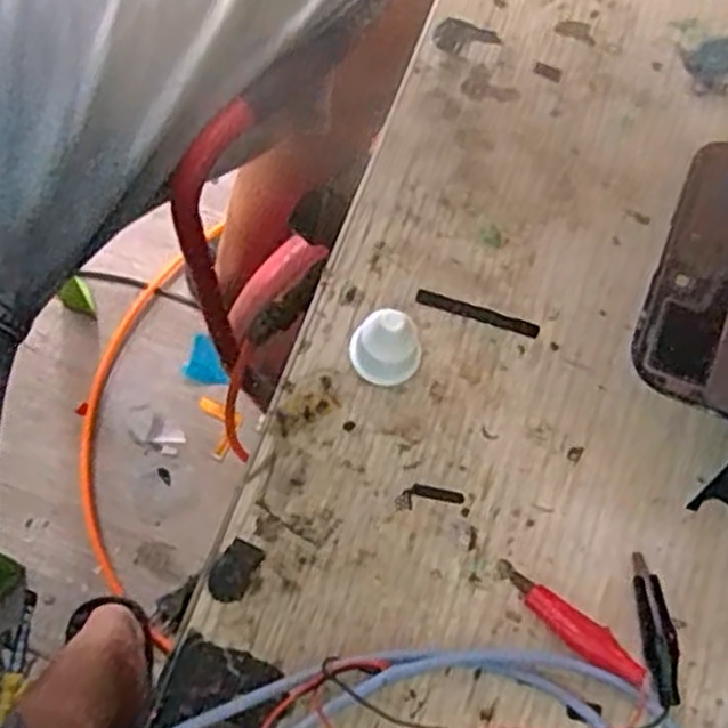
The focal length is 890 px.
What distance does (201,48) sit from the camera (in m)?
0.543

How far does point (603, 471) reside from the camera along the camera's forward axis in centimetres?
24.9

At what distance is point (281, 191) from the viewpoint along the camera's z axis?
75.7cm

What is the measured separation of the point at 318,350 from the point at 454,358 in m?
0.039

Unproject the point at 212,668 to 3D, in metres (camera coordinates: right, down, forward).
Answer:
(-0.038, 0.077, 0.225)

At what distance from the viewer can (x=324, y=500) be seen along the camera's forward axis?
0.791 ft

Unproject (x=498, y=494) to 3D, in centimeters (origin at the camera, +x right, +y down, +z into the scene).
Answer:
(3.6, 3.5, 24.4)

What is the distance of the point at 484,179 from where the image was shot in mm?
275

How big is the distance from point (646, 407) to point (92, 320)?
87.9 centimetres

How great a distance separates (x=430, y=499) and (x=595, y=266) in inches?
3.42

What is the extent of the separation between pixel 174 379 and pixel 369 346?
814 millimetres

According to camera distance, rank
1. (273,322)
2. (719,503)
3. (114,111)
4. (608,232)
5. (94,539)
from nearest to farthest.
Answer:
(719,503), (608,232), (114,111), (273,322), (94,539)

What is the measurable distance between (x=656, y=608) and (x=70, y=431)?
34.25 inches

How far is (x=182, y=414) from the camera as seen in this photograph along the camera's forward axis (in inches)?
39.64

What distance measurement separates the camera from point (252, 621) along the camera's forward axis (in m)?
0.230

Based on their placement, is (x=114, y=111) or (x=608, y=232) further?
(x=114, y=111)

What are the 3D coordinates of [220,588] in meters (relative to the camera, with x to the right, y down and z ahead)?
(-0.038, 0.058, 0.232)

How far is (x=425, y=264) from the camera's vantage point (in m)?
0.266

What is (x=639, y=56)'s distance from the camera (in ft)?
0.963

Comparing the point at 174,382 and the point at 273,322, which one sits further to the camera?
the point at 174,382

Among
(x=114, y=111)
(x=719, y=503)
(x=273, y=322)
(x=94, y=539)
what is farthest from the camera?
(x=94, y=539)

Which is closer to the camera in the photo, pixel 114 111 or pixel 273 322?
pixel 114 111

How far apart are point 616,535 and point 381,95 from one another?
48.3 centimetres
